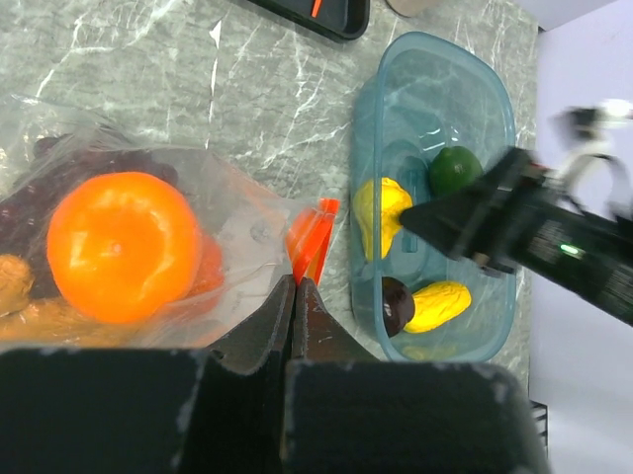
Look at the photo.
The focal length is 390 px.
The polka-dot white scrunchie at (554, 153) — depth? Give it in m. not visible
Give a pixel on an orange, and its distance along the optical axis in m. (121, 247), 0.203m
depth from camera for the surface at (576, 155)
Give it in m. 0.308
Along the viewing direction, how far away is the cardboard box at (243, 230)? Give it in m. cardboard box not visible
